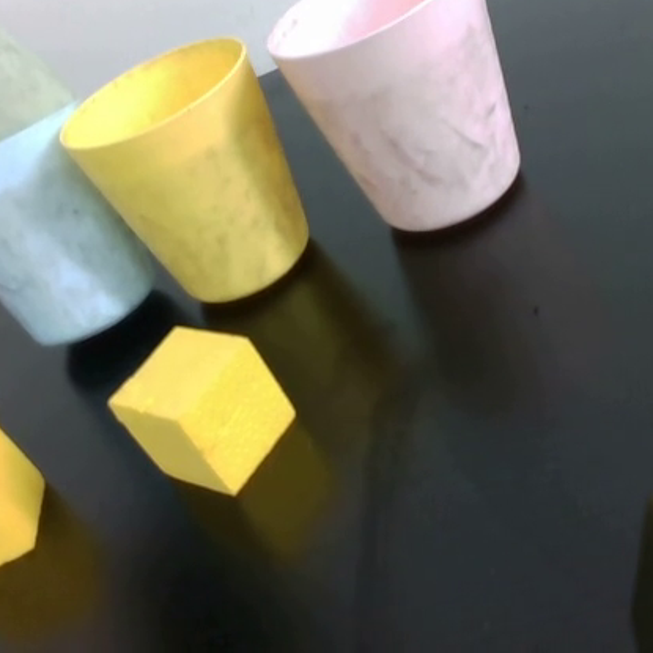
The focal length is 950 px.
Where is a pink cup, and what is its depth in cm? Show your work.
Location: (386, 51)
Opposite edges: (324, 135), (494, 50)
Apparent size = √((494 − 324)² + (135 − 50)²) = 190 px
Actual size ≈ 5.9 cm
Depth = focal length × actual size ÷ apparent size = 950 × 5.9 ÷ 190 = 29.5 cm
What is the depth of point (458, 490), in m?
0.23
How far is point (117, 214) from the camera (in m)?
0.35
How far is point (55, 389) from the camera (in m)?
0.35
